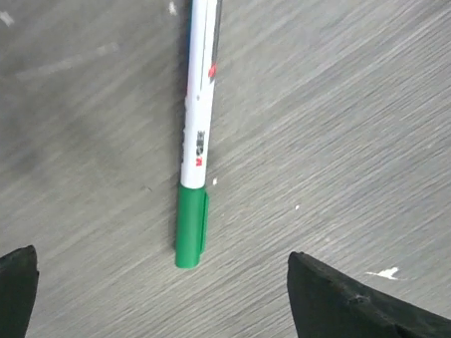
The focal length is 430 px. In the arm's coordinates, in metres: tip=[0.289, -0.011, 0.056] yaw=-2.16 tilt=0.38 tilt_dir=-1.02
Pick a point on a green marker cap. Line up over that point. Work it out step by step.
Green marker cap: pixel (193, 201)
Spot straight below the gripper: (145, 197)
Gap right in the picture ≈ 0.019 m
Gap up in the picture ≈ 0.001 m
Picture right, in the arm's axes = (cos(yaw), sin(yaw)) = (cos(-2.16), sin(-2.16)) = (-0.556, -0.831)
Picture up, in the arm's axes = (-sin(yaw), cos(yaw)) = (0.831, -0.556)
Move = gap right · picture right + gap up · picture up = 0.019 · (-0.556, -0.831) + 0.001 · (0.831, -0.556) = (-0.010, -0.016) m
Goal = tip + move = (0.289, -0.011) + (-0.010, -0.016) = (0.279, -0.027) m
Distance to move = √((-0.010)² + (-0.016)²) = 0.019 m
Lined up before moving (within 0.02 m)? 0.019 < 0.02, so yes
